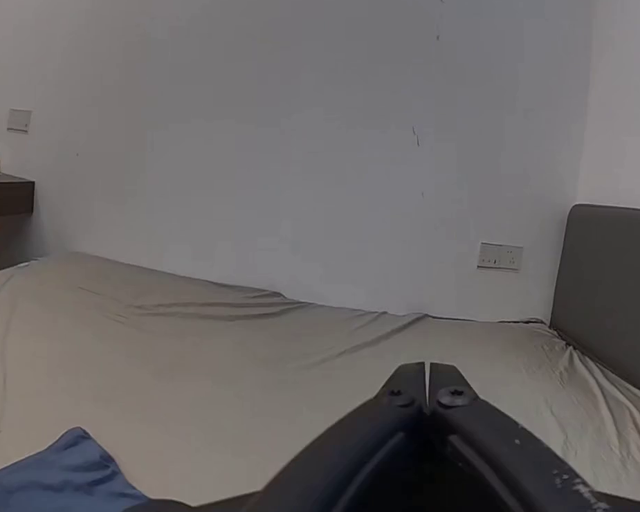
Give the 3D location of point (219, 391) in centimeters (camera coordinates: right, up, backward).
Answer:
(-21.8, -28.1, -79.3)

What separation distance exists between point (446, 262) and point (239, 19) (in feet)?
3.951

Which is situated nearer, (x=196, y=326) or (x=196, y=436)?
(x=196, y=436)

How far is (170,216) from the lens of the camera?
1453mm

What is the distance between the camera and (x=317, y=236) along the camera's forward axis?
141.3 centimetres

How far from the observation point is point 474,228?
1.356 meters

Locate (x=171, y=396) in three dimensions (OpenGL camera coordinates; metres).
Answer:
(-0.306, -0.280, -0.742)

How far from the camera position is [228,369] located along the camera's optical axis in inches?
35.03

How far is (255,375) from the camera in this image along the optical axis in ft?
2.908

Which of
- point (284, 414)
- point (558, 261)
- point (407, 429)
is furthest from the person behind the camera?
point (558, 261)

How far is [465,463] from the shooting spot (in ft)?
0.232

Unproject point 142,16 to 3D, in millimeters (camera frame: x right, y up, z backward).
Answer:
(-790, 898, -1326)

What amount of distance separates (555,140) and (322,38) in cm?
97.5

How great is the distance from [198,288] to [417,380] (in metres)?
1.373

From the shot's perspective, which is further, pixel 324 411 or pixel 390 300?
pixel 390 300

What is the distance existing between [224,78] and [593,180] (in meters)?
1.431

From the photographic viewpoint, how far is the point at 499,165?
4.275 feet

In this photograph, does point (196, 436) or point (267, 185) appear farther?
point (267, 185)

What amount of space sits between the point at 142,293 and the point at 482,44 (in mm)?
1490

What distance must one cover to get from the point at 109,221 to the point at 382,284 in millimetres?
1110

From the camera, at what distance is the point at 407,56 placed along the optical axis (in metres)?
1.264

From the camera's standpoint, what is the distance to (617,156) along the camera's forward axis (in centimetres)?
102.4

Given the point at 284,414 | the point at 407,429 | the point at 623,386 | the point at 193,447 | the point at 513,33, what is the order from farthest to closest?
1. the point at 513,33
2. the point at 623,386
3. the point at 284,414
4. the point at 193,447
5. the point at 407,429
